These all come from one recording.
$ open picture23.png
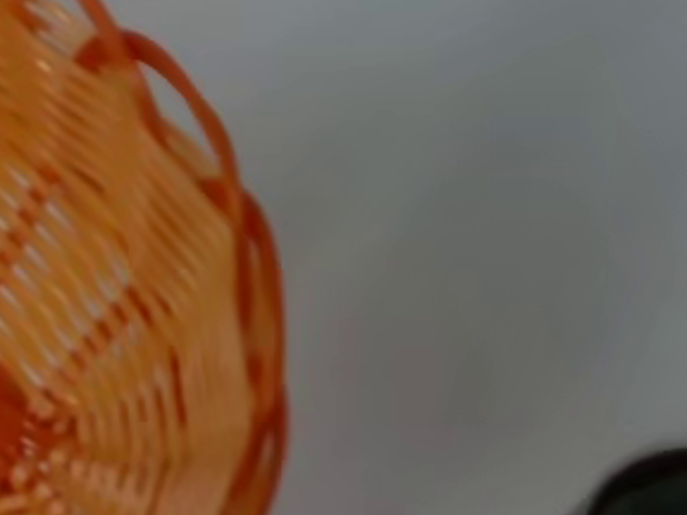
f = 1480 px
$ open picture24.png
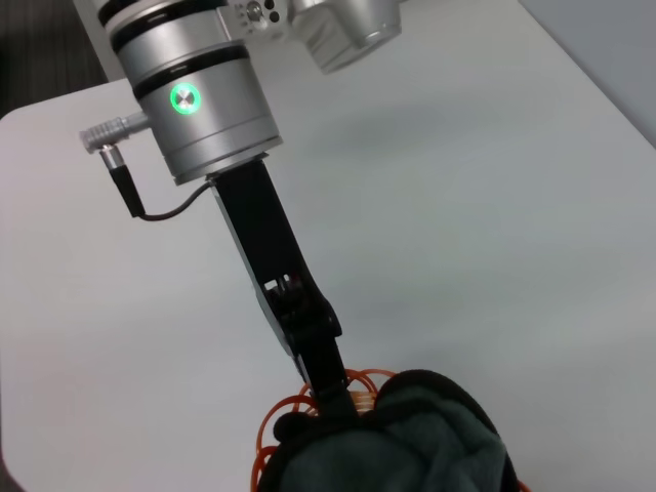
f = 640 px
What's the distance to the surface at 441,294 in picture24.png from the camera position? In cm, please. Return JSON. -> {"value_cm": 46.5}
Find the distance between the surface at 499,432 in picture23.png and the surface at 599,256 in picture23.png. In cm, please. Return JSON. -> {"value_cm": 4.3}
